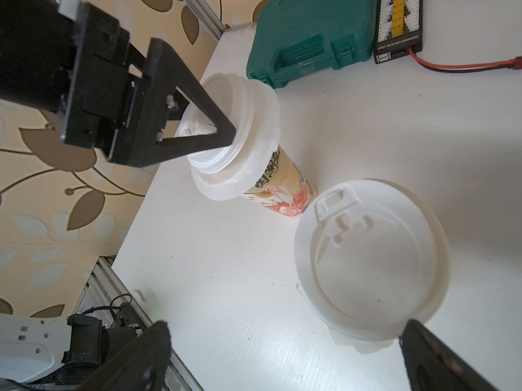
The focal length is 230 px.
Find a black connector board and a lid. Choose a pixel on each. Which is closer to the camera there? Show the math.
Black connector board: pixel (399, 29), depth ≈ 35.7 cm
Lid: pixel (371, 252), depth ≈ 13.3 cm
Depths: 13.3 < 35.7
Answer: lid
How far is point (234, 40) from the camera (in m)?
0.666
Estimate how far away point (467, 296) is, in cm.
23.9
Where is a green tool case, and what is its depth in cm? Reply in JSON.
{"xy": [312, 35], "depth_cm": 41.1}
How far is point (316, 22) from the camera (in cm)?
41.0
